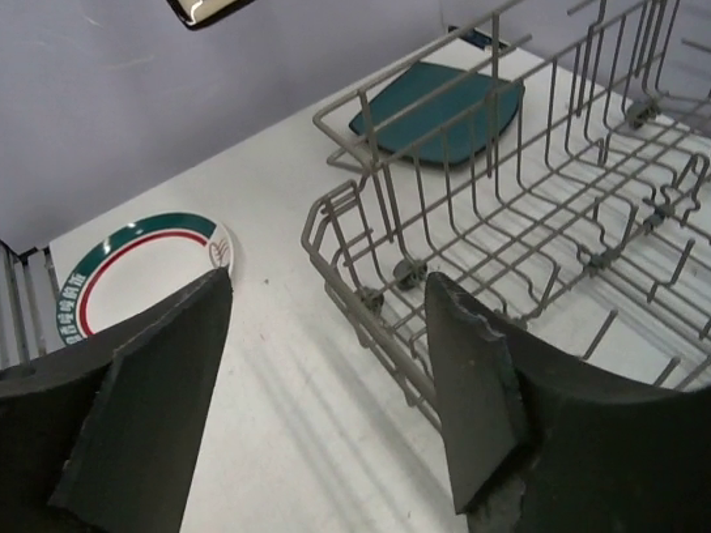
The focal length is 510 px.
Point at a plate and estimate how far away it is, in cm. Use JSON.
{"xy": [156, 255], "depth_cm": 59.9}
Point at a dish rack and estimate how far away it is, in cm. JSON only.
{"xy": [605, 225], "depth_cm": 51.0}
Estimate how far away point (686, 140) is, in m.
0.540
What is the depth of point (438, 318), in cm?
13.5
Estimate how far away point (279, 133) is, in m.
0.726
